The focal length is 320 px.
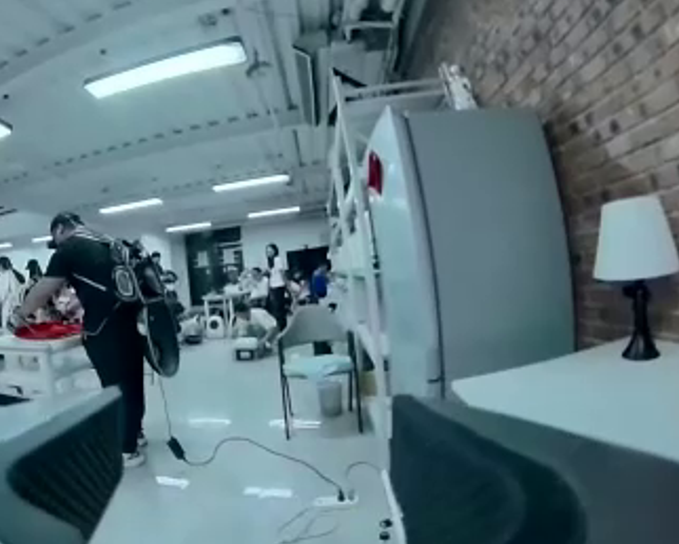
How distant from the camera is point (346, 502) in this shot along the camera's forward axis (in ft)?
4.273

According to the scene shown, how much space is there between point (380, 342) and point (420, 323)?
0.533 m

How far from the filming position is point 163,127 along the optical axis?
3053mm

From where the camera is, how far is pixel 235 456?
1712 millimetres

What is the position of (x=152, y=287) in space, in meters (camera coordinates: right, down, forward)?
(-1.052, 0.111, 1.609)

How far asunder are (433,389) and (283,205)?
333.6cm

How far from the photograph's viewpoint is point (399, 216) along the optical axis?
1.054 metres

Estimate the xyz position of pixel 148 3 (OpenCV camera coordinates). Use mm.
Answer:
(-1134, -1755, 1377)

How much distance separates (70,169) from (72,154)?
209 mm

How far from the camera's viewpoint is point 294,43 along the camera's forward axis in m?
2.066

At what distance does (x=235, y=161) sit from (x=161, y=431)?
3.122 metres

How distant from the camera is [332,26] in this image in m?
2.147

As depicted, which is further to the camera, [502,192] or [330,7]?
[330,7]

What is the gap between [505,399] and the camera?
662 mm

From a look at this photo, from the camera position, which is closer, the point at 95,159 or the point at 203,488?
the point at 203,488

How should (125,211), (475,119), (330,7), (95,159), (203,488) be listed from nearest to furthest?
(475,119) → (203,488) → (330,7) → (95,159) → (125,211)

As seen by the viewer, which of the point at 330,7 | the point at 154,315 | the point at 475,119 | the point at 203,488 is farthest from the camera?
the point at 330,7

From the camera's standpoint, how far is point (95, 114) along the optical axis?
2.374 metres

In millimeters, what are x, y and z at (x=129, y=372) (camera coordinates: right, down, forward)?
(-1123, 592, 1483)

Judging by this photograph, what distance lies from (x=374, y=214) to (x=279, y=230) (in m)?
2.696

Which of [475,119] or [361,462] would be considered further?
[361,462]

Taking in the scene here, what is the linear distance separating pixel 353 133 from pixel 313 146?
256.8 centimetres

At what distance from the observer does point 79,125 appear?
7.971 feet
